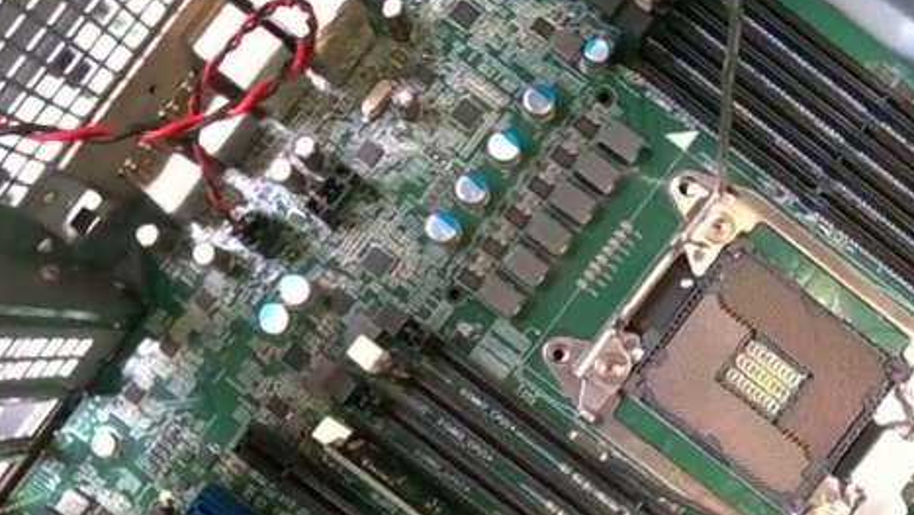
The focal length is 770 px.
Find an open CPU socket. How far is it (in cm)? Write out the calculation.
Location: (762, 378)
Edge pixels: (678, 494), (854, 266)
Size in the image = √((854 - 678)² + (494 - 266)²) = 288 px
True size ≈ 7.8 cm
Depth = focal length · true size / size in the image = 770 · 7.8 / 288 = 20.9 cm
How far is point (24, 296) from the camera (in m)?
0.164
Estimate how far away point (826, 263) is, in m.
0.207
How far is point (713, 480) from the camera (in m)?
0.208
